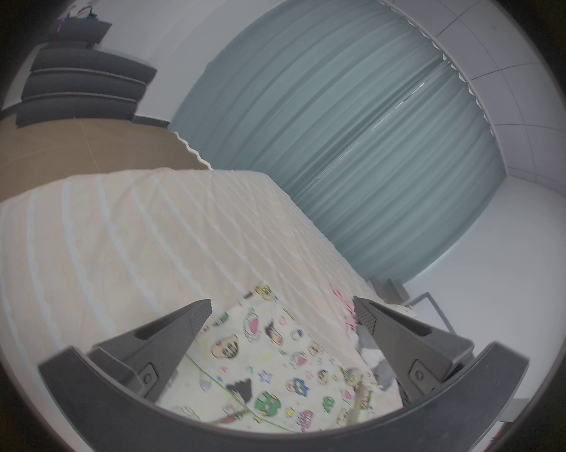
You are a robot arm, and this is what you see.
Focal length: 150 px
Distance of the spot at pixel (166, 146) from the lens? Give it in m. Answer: Its depth is about 1.159 m.
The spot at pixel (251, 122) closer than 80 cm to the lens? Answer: No
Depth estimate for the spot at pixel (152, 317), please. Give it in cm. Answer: Somewhere near 15.4 cm.
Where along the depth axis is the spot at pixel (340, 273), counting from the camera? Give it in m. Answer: Close to 0.879 m.
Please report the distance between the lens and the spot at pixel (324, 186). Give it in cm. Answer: Close to 131.9 cm.
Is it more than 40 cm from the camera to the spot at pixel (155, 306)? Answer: No
